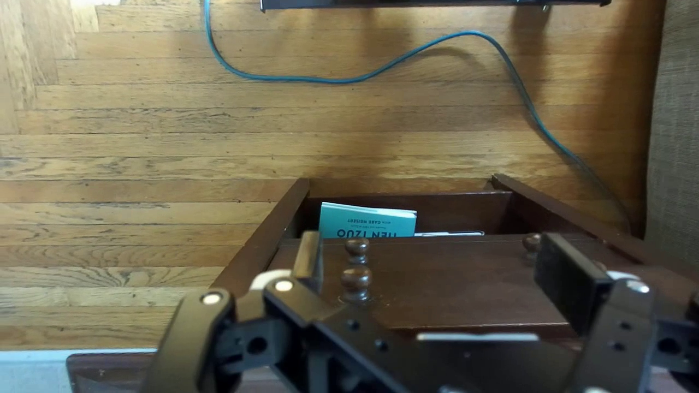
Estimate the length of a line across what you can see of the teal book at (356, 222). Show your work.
Actual span ≈ 16.1 cm
Edges: (320, 219), (414, 228)
Span in pixels = √((414 − 320)² + (228 − 219)²) = 94 px
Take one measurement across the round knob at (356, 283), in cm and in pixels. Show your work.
Actual span ≈ 2.3 cm
Edges: (341, 283), (369, 283)
Span in pixels = 369 − 341 = 28 px
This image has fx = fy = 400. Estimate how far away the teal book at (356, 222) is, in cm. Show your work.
Depth = focal length × actual span / span in pixels = 400 × 16.1 / 94 = 68.5 cm
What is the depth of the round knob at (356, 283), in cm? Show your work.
Depth = focal length × actual span / span in pixels = 400 × 2.3 / 28 = 32.9 cm
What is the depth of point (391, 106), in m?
0.87
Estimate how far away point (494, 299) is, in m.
0.32
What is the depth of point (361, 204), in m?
0.73
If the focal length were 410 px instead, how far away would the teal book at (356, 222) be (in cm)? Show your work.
Depth = focal length × actual span / span in pixels = 410 × 16.1 / 94 = 70.2 cm
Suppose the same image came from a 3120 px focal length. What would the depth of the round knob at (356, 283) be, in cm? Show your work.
Depth = focal length × actual span / span in pixels = 3120 × 2.3 / 28 = 256.3 cm
